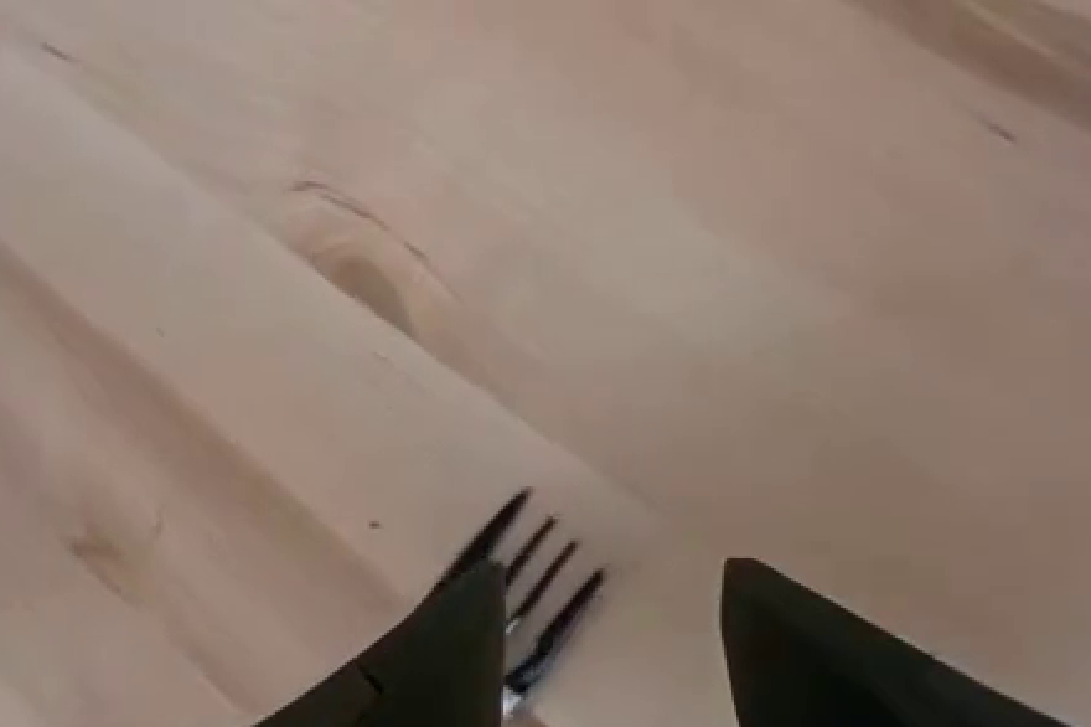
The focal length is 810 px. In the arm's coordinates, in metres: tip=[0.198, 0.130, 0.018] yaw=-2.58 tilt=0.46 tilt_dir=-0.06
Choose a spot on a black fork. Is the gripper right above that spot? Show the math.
Black fork: pixel (556, 636)
Spot straight below the gripper: (672, 548)
Offset right in the image ≈ -0.021 m
Offset up in the image ≈ -0.018 m
Image right, in the arm's axes = (cos(yaw), sin(yaw)) = (cos(-2.58), sin(-2.58)) = (-0.846, -0.533)
Image up, in the arm's axes = (-sin(yaw), cos(yaw)) = (0.533, -0.846)
Move = offset right × image right + offset up × image up = -0.021 × (-0.846, -0.533) + (-0.018) × (0.533, -0.846) = (0.008, 0.026) m
New position = tip + move = (0.198, 0.130) + (0.008, 0.026) = (0.206, 0.156) m
Length of the move = √(0.008² + 0.026²) = 0.027 m
Lined up (within 0.02 m)? 0.027 ≥ 0.02, so no
